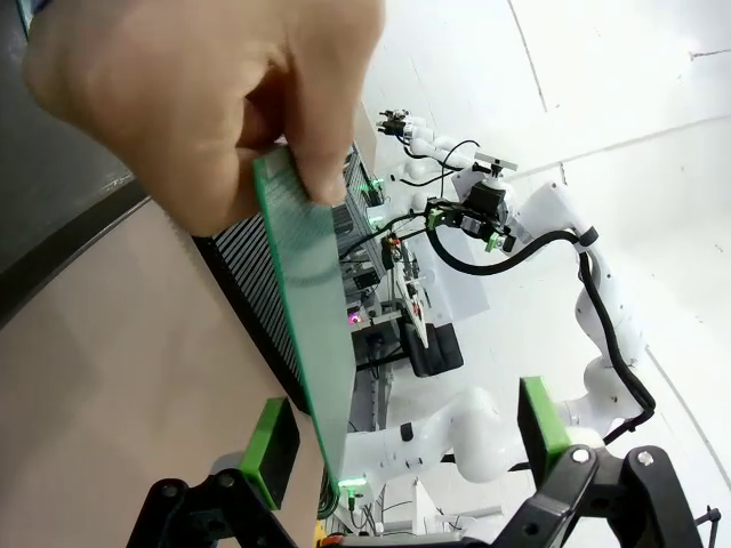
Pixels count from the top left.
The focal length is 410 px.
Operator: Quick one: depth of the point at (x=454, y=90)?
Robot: about 3.68 m
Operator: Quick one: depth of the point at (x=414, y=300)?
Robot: about 2.64 m
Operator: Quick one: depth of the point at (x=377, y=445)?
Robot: about 0.84 m
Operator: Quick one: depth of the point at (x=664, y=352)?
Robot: about 3.11 m
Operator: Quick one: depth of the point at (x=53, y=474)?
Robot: about 0.19 m
